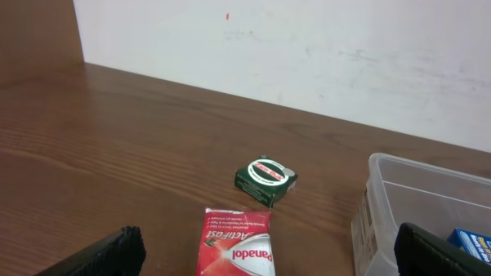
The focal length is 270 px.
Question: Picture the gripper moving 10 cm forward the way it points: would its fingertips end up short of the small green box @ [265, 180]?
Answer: Yes.

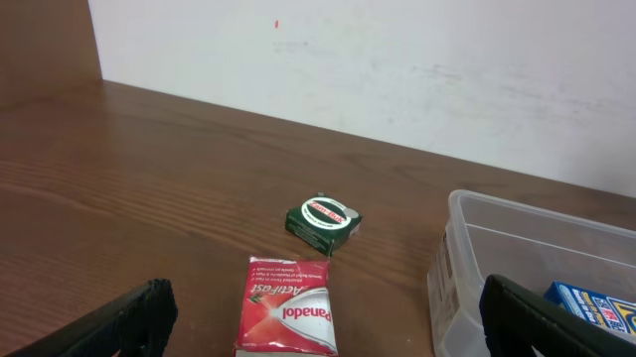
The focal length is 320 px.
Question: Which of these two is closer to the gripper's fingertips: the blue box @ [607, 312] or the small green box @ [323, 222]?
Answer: The small green box.

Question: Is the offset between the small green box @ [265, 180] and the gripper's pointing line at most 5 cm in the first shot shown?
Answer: No.

